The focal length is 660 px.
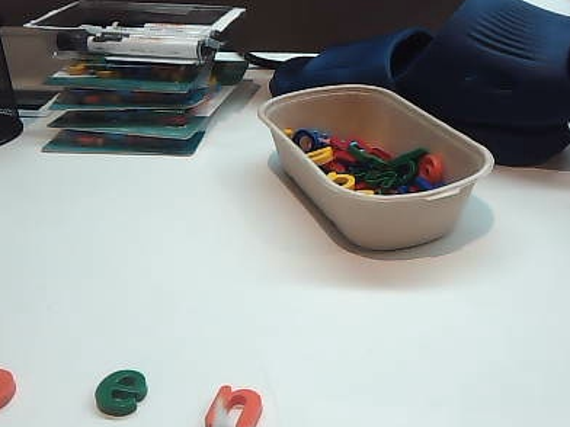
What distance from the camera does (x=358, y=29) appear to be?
0.688 meters

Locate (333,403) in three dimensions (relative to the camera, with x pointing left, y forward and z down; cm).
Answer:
(-2.2, 30.7, 8.7)

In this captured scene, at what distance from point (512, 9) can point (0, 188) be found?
0.410 m

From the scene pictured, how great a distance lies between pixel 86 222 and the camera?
1.491ft

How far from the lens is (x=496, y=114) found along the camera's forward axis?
1.600 ft

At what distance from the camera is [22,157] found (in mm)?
549

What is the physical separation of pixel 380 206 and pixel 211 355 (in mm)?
125

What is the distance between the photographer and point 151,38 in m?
0.589

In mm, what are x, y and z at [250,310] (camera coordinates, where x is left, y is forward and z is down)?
(19, 367, 53)

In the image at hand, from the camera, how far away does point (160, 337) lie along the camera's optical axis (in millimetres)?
350

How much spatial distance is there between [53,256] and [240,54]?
1.212ft

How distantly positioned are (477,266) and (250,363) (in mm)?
154

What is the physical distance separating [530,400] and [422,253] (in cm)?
12.4

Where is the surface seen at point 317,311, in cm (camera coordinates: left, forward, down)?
(-1.8, 36.4, 5.4)

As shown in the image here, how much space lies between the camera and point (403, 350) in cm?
33.5

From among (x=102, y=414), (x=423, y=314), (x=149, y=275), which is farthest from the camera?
(x=149, y=275)

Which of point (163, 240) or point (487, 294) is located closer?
point (487, 294)

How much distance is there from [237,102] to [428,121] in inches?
9.25

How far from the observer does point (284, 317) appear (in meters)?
0.361

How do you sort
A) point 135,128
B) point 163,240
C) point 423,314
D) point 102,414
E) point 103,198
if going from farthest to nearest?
point 135,128 > point 103,198 > point 163,240 > point 423,314 > point 102,414

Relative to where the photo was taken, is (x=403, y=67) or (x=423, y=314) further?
(x=403, y=67)

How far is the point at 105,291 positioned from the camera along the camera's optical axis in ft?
1.271
